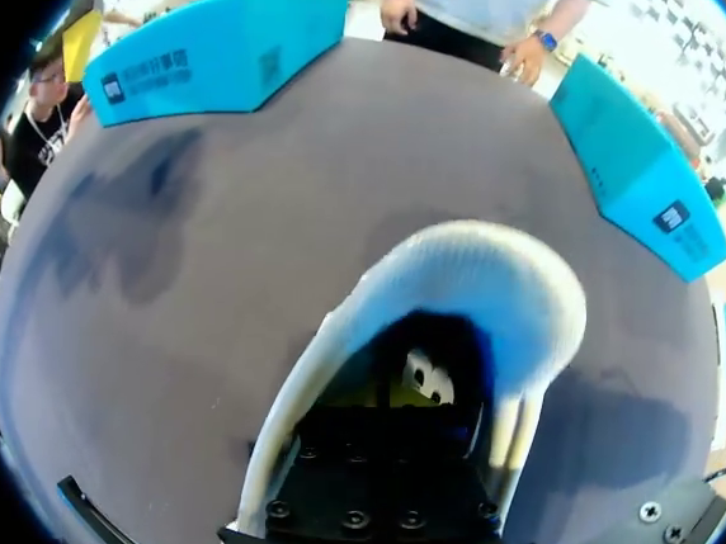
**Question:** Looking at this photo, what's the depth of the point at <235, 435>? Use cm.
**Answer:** Approximately 11.8 centimeters

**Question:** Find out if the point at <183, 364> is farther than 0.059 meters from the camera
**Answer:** Yes

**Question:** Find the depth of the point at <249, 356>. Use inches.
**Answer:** Approximately 5.4 inches

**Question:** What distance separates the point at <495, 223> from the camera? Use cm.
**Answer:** Approximately 19.1 centimeters

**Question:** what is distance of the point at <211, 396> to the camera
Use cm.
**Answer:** Approximately 12.5 centimeters

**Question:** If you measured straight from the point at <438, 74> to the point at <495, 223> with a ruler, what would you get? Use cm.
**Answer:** Approximately 28.5 centimeters

